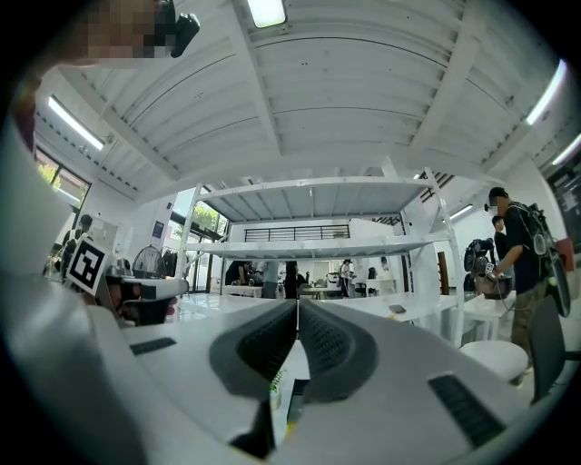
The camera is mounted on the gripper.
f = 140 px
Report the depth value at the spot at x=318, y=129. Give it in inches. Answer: Its depth is about 58 in.
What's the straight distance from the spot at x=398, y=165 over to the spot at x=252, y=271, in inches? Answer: ~126 in
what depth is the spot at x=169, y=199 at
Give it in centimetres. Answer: Looks like 327 cm.
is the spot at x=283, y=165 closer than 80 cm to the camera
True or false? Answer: false
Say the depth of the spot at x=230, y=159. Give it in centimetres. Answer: 181 cm.
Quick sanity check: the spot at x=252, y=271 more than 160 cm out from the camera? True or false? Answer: true
